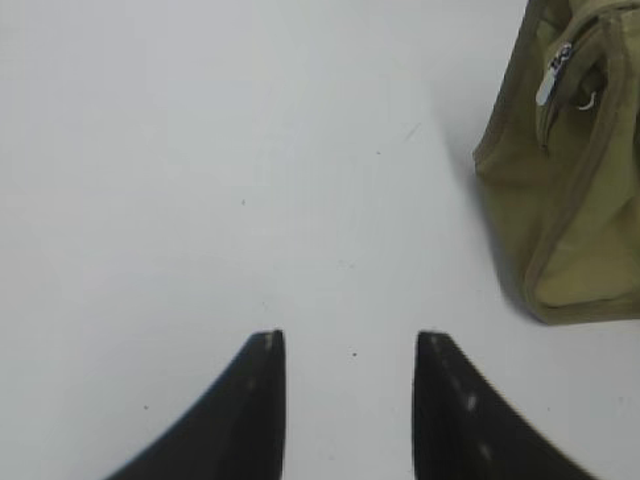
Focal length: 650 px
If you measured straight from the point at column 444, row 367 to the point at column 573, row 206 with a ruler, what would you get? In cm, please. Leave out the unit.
28.8
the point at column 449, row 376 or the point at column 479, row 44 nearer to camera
point at column 449, row 376
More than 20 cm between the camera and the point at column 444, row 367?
No
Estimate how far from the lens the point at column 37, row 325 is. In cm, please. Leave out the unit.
39.4
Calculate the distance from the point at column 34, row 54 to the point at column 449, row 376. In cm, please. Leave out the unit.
56.3
